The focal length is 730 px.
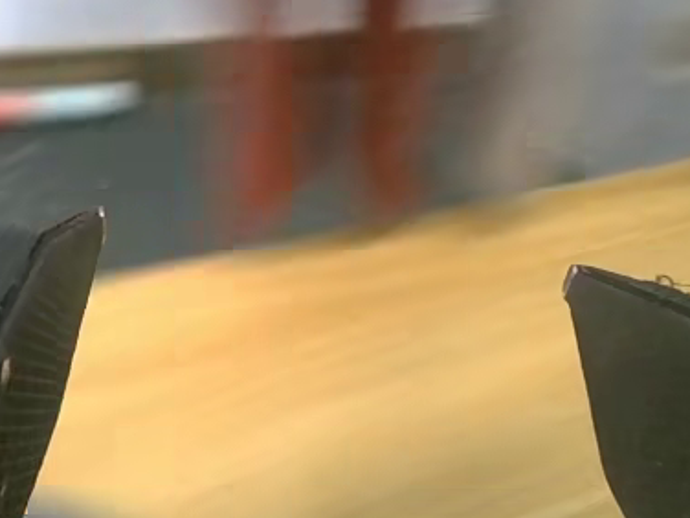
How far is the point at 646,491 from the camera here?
0.085 metres

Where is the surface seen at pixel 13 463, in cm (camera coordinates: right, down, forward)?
(-3.3, 2.0, 7.1)

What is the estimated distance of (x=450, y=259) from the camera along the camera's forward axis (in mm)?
258

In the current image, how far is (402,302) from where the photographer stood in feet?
0.809

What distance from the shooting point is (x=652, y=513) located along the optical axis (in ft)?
0.275

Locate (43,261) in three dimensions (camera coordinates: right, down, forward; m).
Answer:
(-0.032, 0.000, 0.076)

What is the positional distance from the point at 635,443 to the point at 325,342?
0.504ft

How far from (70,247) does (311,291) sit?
0.163 metres

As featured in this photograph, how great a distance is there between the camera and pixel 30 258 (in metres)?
0.075

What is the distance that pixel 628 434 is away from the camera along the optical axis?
9.0 centimetres

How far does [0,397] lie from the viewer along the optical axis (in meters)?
0.065

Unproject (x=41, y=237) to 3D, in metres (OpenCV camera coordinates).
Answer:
(-0.035, -0.002, 0.080)

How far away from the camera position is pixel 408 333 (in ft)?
0.787

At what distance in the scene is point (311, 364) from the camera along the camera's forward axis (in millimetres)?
231
